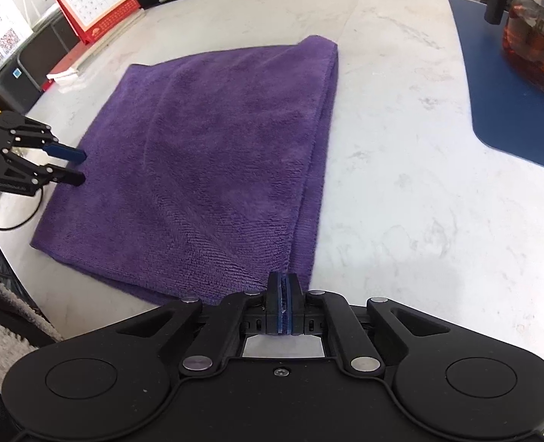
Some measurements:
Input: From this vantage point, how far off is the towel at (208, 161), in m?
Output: I'd say 0.243 m.
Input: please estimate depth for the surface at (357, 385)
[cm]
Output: Roughly 5.1 cm.
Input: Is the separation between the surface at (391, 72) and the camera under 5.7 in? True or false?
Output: False
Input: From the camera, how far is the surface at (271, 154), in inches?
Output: Around 9.0 in.
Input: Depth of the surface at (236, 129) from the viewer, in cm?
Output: That's 25.1 cm.
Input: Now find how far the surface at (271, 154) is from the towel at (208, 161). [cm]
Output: approx 5.6 cm
